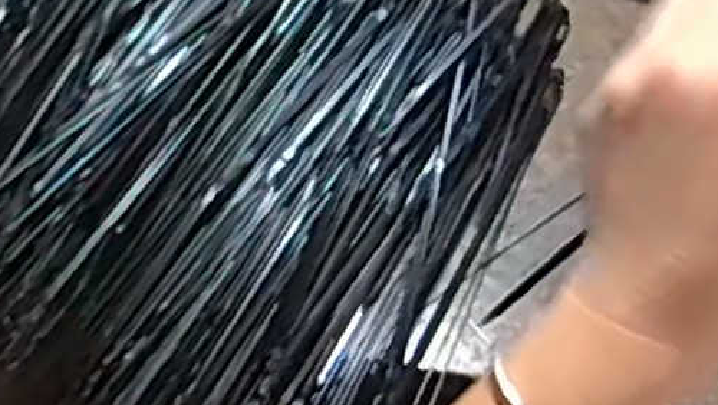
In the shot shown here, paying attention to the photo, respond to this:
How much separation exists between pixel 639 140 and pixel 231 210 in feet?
0.857

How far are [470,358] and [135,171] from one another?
186 mm

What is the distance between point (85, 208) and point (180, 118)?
2.49 inches

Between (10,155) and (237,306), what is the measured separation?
0.125 metres

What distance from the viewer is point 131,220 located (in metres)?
0.495

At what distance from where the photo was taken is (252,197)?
49.3cm

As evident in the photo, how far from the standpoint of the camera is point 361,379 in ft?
1.540

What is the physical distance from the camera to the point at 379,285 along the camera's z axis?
499 millimetres

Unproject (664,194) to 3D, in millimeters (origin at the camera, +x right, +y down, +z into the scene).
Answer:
(83, -2, 260)

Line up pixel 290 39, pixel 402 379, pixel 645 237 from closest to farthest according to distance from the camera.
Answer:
1. pixel 645 237
2. pixel 402 379
3. pixel 290 39

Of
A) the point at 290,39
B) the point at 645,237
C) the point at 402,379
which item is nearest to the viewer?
the point at 645,237

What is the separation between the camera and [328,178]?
0.496m

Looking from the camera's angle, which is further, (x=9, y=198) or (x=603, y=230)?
(x=9, y=198)

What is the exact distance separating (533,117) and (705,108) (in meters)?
0.311

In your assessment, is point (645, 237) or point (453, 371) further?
point (453, 371)

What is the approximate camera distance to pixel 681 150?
0.836 feet

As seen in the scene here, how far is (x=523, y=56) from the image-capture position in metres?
0.582

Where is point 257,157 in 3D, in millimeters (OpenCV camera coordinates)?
(-49, -21, 501)

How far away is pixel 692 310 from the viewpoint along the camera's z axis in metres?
0.257

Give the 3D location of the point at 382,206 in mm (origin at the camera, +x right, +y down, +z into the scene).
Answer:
(13, 2, 506)

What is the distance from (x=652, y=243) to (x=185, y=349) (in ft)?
0.887

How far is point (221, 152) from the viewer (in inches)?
19.75
